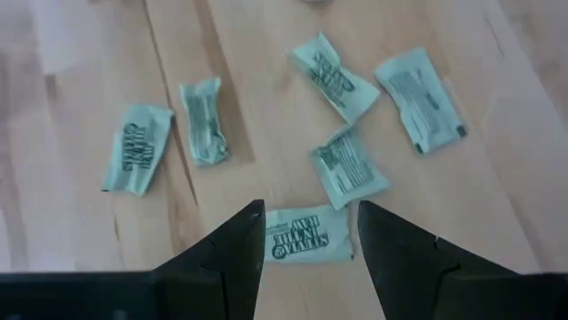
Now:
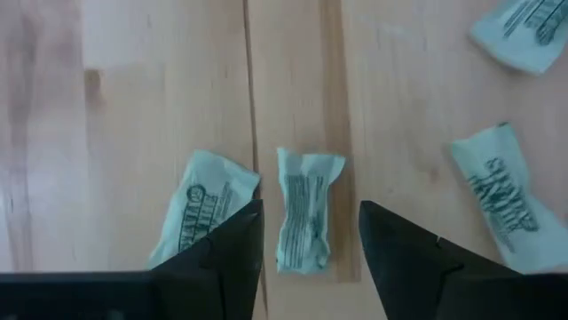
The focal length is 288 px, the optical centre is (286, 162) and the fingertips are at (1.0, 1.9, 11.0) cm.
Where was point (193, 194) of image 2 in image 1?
[127, 129]
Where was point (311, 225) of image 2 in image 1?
[208, 125]
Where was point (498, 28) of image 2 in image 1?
out of view
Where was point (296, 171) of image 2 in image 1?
[192, 93]
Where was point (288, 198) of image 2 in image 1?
[189, 111]
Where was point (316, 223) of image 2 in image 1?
[212, 124]
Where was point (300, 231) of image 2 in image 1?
[202, 131]
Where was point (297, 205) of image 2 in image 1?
[196, 115]
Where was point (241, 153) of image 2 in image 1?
[158, 98]
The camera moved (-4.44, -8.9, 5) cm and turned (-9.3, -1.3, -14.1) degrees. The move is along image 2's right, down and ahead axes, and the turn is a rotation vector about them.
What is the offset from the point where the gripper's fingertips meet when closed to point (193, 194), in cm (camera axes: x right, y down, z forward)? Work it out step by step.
In image 1: (127, 129)
Lens distortion: small
Corrected for the turn = (127, 129) rotated by (9.3, 1.3, 14.1) degrees = (148, 43)
Disparity in y = 43 - 194 = -151 px
Pixels from centre = 43 - 162 = -119 px
Depth = (focal length · move down - pixels from centre · move ahead) / disparity = (288 · (-8.9) - (-119) · 5) / (-151) = (-2563.2 - (-595)) / (-151) = -1968.2 / (-151) = 13.0 cm
Right of the camera = (x - centre x) · depth / focal length = (193 - 286) · 13.0 / 288 = -4.2 cm
Down from the camera = (y - centre y) · depth / focal length = (194 - 162) · 13.0 / 288 = 1.4 cm
From the fingertips = (right, down, depth) - fingertips = (-4.2, 1.4, 13.0) - (1.0, 1.9, 11.0) = (-5.2, -0.5, 2.0) cm
Between the fingers? no
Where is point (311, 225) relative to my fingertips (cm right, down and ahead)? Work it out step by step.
In image 1: (208, 125)
Lens distortion: small
Corrected for the turn = (208, 125) rotated by (9.3, 1.3, 14.1) degrees = (230, 59)
Disparity in y = 59 - 225 = -166 px
Pixels from centre = 59 - 162 = -103 px
Depth = (focal length · move down - pixels from centre · move ahead) / disparity = (288 · (-8.9) - (-103) · 5) / (-166) = (-2563.2 - (-515)) / (-166) = -2048.2 / (-166) = 12.3 cm
Right of the camera = (x - centre x) · depth / focal length = (311 - 286) · 12.3 / 288 = 1.1 cm
Down from the camera = (y - centre y) · depth / focal length = (225 - 162) · 12.3 / 288 = 2.7 cm
From the fingertips = (right, down, depth) - fingertips = (1.1, 2.7, 12.3) - (1.0, 1.9, 11.0) = (0.1, 0.8, 1.3) cm
Between the fingers? maybe
